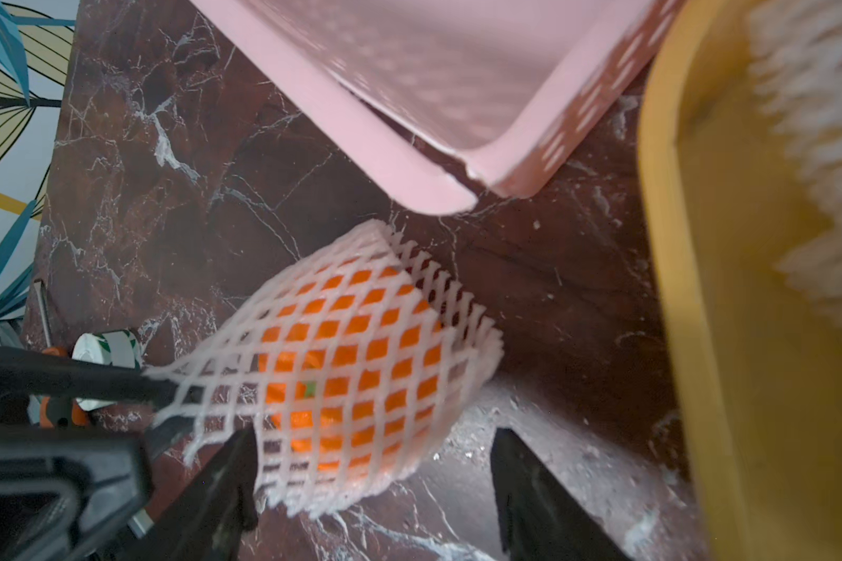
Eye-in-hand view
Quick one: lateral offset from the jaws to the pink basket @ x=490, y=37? right 5.0 centimeters
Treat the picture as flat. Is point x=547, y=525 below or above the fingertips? below
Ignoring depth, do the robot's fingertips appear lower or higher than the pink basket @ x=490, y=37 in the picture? lower
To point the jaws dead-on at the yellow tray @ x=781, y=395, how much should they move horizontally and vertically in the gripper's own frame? right 12.0 centimeters and up 0.4 centimeters
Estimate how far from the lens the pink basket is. 15.3 centimeters
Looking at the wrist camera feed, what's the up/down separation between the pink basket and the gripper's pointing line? up 9.4 centimeters
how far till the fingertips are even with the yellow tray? 1.3 centimeters
